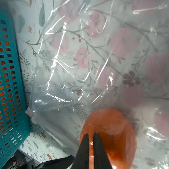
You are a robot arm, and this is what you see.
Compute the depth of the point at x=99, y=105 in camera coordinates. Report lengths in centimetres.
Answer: approx. 14.7 centimetres
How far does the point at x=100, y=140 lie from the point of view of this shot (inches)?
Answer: approx. 3.2 inches
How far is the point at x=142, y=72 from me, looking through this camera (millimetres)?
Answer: approx. 103 millimetres
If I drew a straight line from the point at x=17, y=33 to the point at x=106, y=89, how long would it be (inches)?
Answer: approx. 8.0 inches
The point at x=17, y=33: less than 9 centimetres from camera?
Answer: no
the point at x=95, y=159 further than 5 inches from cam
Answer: no
